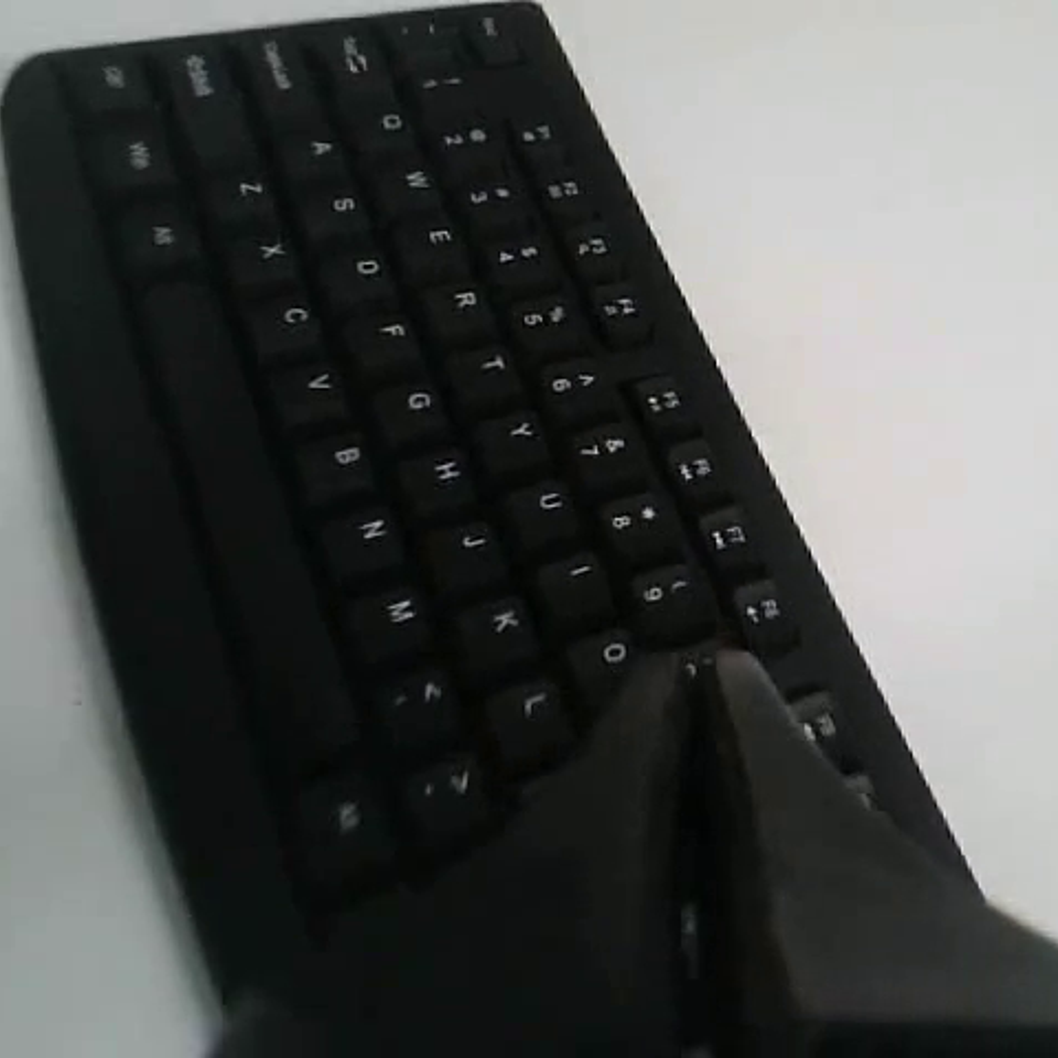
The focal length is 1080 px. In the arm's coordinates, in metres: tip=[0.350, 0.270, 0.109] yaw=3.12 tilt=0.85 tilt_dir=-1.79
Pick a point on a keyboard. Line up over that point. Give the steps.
Keyboard: pixel (408, 457)
Where the gripper would land: (541, 906)
Gap right in the image ≈ -0.038 m
Gap up in the image ≈ 0.090 m
Image right, in the arm's axes = (cos(yaw), sin(yaw)) = (cos(3.12), sin(3.12)) = (-1.000, 0.022)
Image up, in the arm's axes = (-sin(yaw), cos(yaw)) = (-0.022, -1.000)
Move = gap right · image right + gap up · image up = -0.038 · (-1.000, 0.022) + 0.090 · (-0.022, -1.000) = (0.036, -0.091) m
New position = tip + move = (0.350, 0.270) + (0.036, -0.091) = (0.386, 0.179) m
Distance to move = √(0.036² + (-0.091)²) = 0.098 m
Already lined up (within 0.02 m)? 0.098 ≥ 0.02, so no
